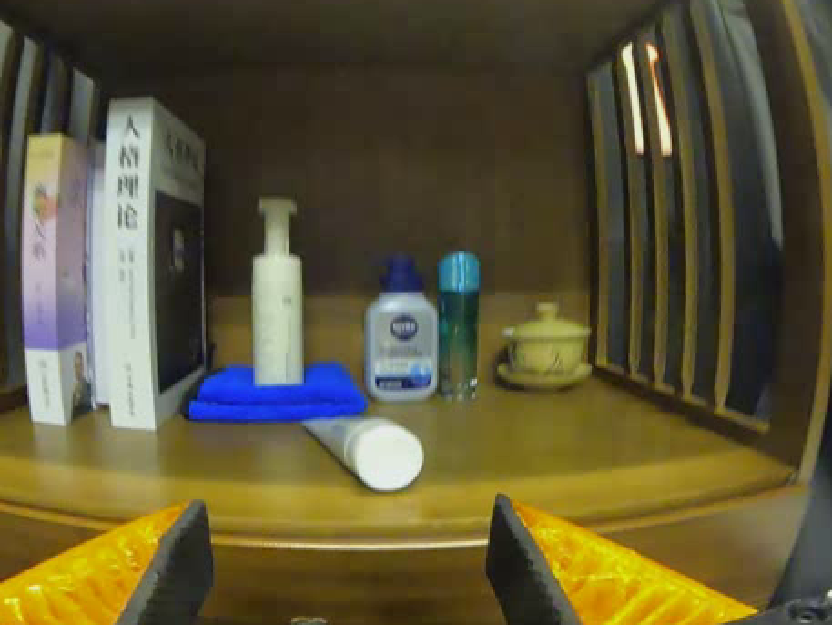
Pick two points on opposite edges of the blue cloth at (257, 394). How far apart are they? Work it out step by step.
Actual size ≈ 12.8 cm
Endpoints: (191, 397), (358, 390)
Size in pixels = sqrt((358 - 191)^2 + (397 - 390)^2) = 167 px
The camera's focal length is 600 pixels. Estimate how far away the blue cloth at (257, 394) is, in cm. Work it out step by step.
Distance from the camera = focal length * actual size / size in pixels = 600 * 12.8 / 167 = 46.0 cm
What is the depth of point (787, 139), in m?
0.267
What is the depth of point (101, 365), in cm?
42.7
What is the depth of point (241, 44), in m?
0.517
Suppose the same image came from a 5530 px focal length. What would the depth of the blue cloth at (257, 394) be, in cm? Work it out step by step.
Distance from the camera = focal length * actual size / size in pixels = 5530 * 12.8 / 167 = 423.9 cm
